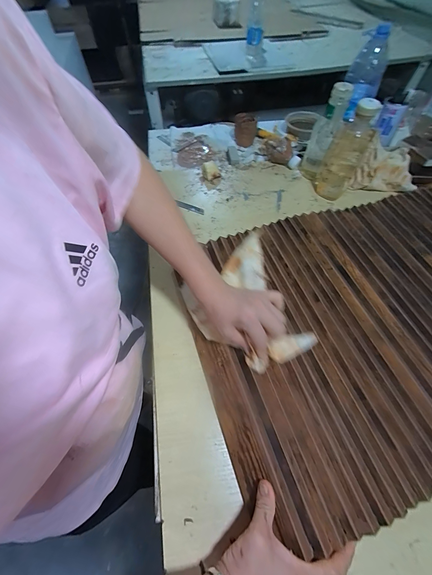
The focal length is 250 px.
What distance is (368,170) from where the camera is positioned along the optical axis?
0.616 metres

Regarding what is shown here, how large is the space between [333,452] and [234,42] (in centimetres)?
152.7

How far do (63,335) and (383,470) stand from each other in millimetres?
387

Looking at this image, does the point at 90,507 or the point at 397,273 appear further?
the point at 397,273

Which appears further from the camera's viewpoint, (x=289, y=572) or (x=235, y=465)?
(x=235, y=465)

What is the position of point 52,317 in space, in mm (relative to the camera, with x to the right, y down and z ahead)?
(-121, 22, 184)

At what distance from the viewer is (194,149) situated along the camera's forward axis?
31.05 inches

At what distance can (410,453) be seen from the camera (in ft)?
1.039

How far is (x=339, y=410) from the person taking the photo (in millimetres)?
342

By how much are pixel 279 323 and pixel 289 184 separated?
1.543 feet

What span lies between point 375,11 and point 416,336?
1.747 meters

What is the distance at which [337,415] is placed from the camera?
0.339m

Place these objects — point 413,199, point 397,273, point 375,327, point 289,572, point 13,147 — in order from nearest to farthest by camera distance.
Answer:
1. point 13,147
2. point 289,572
3. point 375,327
4. point 397,273
5. point 413,199

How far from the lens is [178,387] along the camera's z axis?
0.409m

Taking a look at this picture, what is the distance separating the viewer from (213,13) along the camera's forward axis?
1.422 m

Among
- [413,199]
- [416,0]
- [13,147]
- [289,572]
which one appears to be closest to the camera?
[13,147]

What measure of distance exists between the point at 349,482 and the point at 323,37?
68.53 inches

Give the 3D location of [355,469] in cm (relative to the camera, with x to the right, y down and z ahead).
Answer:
(16.9, 22.1, 30.6)

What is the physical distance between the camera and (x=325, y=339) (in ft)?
1.291

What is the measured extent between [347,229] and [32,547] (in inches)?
45.53

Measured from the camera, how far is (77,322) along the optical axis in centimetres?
20.7

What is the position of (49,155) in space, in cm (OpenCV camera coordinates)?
(-13.3, -10.5, 20.0)

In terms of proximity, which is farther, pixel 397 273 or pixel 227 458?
pixel 397 273
